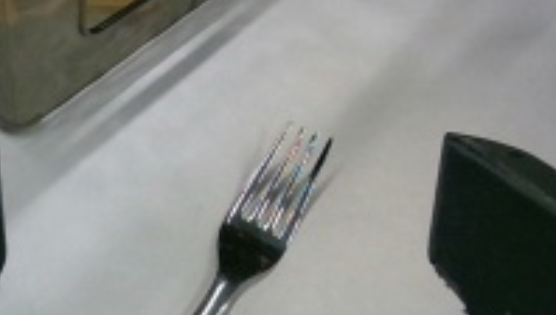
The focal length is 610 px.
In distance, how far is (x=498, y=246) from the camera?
0.092 meters

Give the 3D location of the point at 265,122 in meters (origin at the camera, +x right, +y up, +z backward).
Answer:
(-0.006, 0.015, -0.259)

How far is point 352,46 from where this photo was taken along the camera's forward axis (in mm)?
304

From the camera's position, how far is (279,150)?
0.252 m

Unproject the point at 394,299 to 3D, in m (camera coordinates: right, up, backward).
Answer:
(0.039, -0.049, -0.226)

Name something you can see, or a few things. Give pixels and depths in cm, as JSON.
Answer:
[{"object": "fork", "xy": [237, 282], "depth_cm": 20.9}]

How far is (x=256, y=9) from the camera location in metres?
0.302

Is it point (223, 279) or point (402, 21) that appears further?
point (402, 21)

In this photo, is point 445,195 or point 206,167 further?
point 206,167

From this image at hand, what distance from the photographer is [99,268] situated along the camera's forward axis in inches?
7.91

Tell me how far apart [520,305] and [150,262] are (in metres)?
0.142

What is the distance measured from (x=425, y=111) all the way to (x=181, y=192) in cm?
12.3

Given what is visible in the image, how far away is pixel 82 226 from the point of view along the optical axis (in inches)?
8.20

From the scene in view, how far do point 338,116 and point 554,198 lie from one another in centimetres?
19.0

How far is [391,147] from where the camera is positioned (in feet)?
0.884

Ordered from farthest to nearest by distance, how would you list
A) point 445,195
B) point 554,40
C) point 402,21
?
point 554,40, point 402,21, point 445,195

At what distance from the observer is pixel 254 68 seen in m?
0.277
